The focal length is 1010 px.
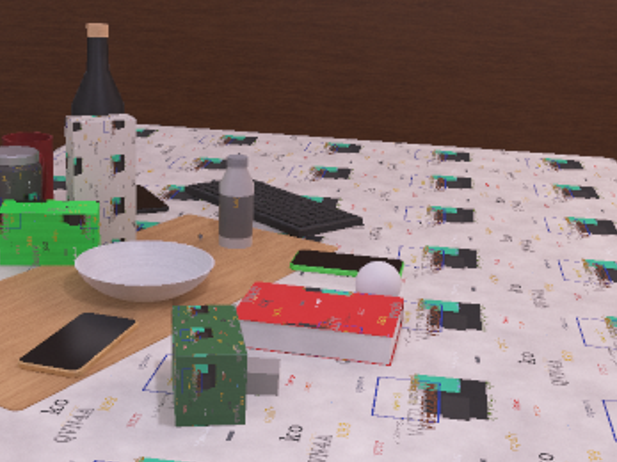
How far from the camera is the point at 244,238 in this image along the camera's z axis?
142.9cm

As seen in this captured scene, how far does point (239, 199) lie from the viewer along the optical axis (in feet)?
4.618

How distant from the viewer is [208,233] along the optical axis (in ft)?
4.896

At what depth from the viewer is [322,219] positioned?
1.531 meters

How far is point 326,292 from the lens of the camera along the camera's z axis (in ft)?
3.898

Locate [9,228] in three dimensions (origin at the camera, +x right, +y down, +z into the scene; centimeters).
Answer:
(-38.8, -0.3, 130.1)

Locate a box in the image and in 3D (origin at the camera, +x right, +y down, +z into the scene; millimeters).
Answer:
[47,231], at (-341, 1, 1310)

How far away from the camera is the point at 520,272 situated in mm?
1394

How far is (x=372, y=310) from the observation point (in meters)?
1.141

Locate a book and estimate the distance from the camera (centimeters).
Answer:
(320, 322), 109.8 centimeters

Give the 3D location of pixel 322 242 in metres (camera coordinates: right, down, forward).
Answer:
(0.021, 0.017, 1.483)

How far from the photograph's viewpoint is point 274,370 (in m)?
1.000

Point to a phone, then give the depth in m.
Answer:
(336,262), 1.369 m
